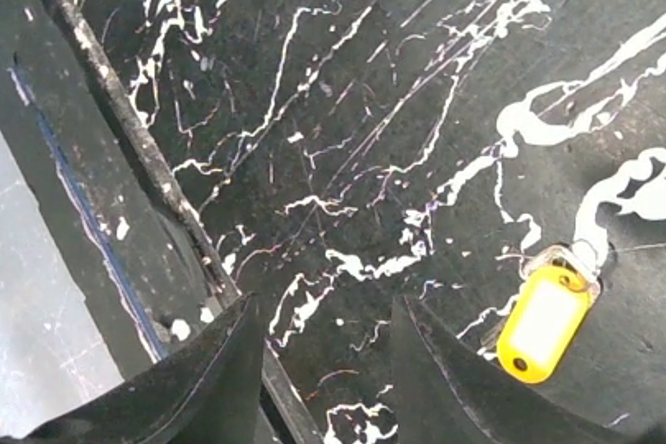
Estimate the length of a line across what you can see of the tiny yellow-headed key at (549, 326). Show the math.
Physical size ≈ 2.2 cm
Edge pixels: (514, 308), (572, 339)
Size in the image = sqrt((572 - 514)^2 + (339 - 308)^2) = 66 px
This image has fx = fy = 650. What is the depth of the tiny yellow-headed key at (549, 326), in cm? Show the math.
Depth = focal length * physical size / size in the image = 650 * 2.2 / 66 = 21.7 cm
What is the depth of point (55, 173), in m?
0.45
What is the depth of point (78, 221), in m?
0.44
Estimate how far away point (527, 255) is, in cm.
23.1
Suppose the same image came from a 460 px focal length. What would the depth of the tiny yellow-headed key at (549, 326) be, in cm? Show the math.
Depth = focal length * physical size / size in the image = 460 * 2.2 / 66 = 15.3 cm
